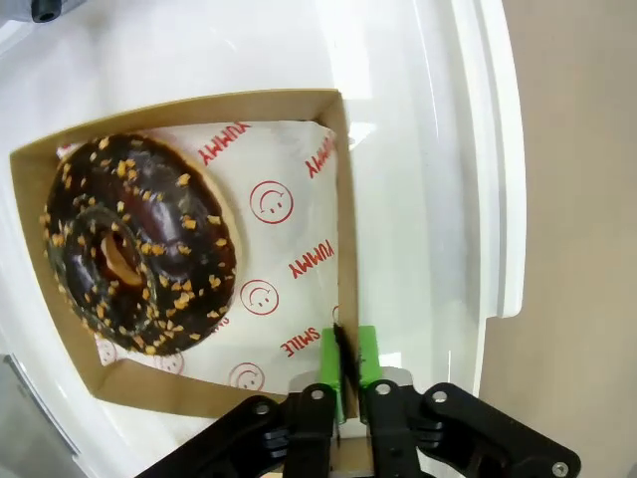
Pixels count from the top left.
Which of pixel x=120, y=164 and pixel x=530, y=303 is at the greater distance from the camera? pixel x=530, y=303
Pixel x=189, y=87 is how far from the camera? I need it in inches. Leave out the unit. 5.0
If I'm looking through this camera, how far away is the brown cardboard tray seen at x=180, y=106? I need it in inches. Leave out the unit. 4.4
